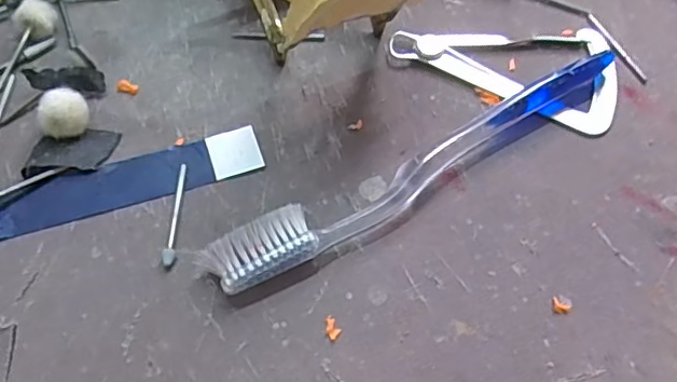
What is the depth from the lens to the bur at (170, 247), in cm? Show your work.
Opposite edges: (180, 165), (167, 269)
Real size across the line of sight ≈ 3.8 cm
Size in the image = √((180 − 167)² + (269 − 165)²) = 105 px
Focal length ≈ 620 px
Distance = focal length × real size ÷ size in the image = 620 × 3.8 ÷ 105 = 22.4 cm
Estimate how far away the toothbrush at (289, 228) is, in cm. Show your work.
Opposite edges: (197, 264), (614, 59)
Real size across the line of sight ≈ 17.7 cm
Size in the image = √((614 − 197)² + (264 − 59)²) = 465 px
Distance = focal length × real size ÷ size in the image = 620 × 17.7 ÷ 465 = 23.6 cm
